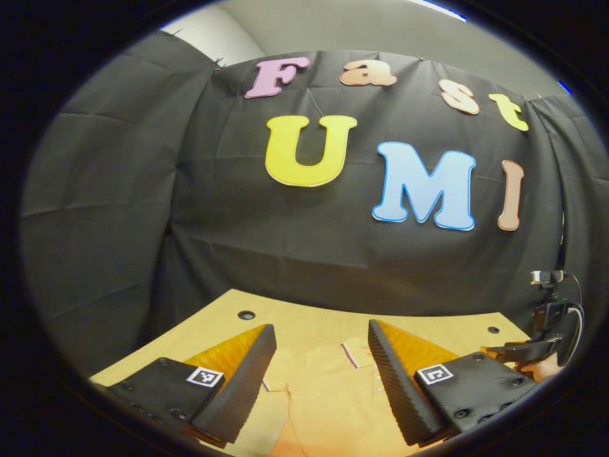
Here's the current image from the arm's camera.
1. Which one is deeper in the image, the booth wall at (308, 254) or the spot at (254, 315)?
booth wall at (308, 254)
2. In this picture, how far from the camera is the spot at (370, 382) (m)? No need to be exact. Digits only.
0.31
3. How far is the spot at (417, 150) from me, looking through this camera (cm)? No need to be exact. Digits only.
63
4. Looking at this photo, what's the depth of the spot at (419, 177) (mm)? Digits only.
622
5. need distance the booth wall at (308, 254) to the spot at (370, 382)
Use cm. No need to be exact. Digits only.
52
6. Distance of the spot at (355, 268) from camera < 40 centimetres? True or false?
False.
